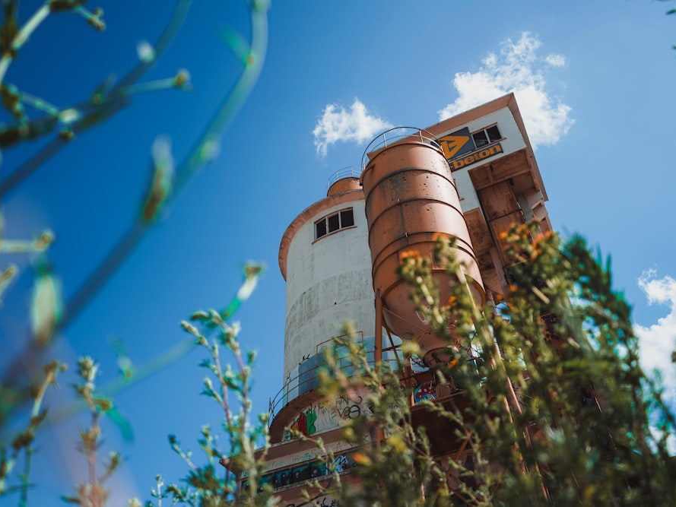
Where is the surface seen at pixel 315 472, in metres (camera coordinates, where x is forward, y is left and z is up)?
(10.77, 0.50, -5.03)

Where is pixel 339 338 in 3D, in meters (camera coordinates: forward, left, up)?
(4.40, -0.02, -0.80)

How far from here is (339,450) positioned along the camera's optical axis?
10758 mm

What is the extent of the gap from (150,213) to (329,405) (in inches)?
124

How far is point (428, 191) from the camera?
9.03 metres

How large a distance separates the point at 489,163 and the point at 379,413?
42.0 ft

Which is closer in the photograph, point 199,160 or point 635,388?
point 199,160

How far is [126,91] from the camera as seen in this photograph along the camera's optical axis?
3.72ft

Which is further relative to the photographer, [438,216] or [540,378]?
[438,216]

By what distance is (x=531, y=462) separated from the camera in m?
2.80

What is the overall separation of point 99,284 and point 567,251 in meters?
2.94

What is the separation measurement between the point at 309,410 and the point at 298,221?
784cm

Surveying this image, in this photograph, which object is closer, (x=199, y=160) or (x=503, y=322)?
(x=199, y=160)

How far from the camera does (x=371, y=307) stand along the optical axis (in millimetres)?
14218

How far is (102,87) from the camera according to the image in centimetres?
116

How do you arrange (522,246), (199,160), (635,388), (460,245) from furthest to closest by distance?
(460,245), (522,246), (635,388), (199,160)

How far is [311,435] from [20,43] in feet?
38.0

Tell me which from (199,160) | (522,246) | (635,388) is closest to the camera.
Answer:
(199,160)

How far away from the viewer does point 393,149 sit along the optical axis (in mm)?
9958

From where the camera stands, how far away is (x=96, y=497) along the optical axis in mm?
1950

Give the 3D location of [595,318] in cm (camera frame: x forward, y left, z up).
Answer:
(286, -158, -40)

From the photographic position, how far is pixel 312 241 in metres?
17.2

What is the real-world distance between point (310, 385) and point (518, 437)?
1034 cm
